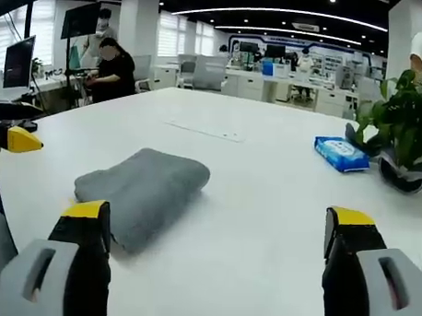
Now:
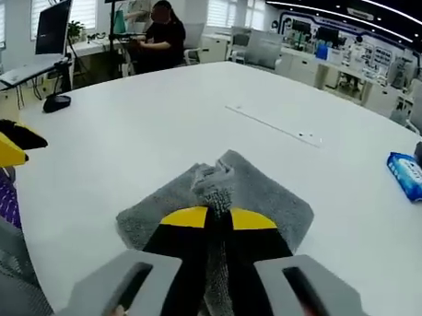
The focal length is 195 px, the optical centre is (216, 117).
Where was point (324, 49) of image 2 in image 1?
[270, 65]
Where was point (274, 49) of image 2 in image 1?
[219, 72]
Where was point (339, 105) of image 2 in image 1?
[272, 110]
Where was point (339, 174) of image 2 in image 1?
[257, 159]
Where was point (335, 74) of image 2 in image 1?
[285, 87]
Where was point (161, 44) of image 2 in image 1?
[111, 77]
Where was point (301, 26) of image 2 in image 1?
[248, 46]
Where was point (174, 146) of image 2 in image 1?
[117, 150]
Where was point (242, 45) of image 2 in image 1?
[189, 72]
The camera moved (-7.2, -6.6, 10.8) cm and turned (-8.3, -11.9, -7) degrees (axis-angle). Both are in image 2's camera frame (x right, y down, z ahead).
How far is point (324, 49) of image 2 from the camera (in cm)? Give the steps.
Match in image 1: (270, 65)
Lens distortion: too large to triangulate
Estimated depth ~ 268.4 cm
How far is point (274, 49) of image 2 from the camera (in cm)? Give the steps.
Match in image 1: (219, 72)
Lens distortion: too large to triangulate
Estimated depth ~ 227.7 cm
